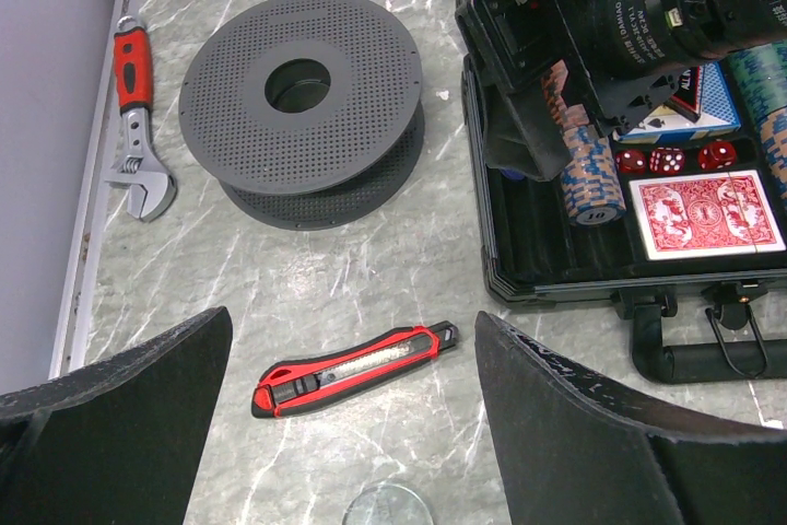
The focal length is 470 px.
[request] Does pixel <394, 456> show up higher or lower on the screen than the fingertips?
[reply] lower
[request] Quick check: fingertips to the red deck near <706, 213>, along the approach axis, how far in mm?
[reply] 165 millimeters
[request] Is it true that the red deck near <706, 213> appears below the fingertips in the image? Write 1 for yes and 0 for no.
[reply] 0
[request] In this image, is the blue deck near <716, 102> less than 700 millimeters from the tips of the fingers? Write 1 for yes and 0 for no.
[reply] 1
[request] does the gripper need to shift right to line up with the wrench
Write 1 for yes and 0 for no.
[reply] 0
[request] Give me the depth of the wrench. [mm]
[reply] 458 millimeters
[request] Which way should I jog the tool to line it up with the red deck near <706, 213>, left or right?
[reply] right
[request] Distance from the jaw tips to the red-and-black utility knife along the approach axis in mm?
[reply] 78 millimeters
